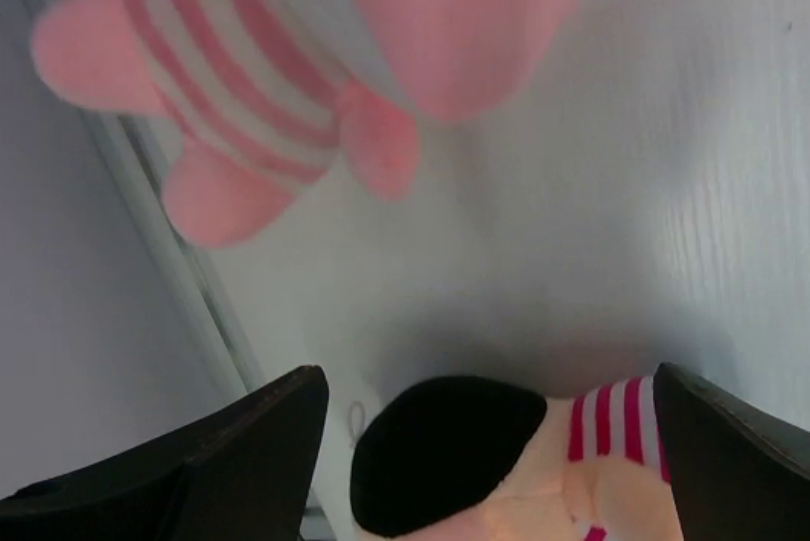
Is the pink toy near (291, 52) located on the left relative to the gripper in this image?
yes
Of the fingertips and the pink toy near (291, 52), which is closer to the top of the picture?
the pink toy near (291, 52)
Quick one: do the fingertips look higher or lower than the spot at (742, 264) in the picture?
lower
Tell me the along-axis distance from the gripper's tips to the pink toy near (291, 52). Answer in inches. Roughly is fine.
4
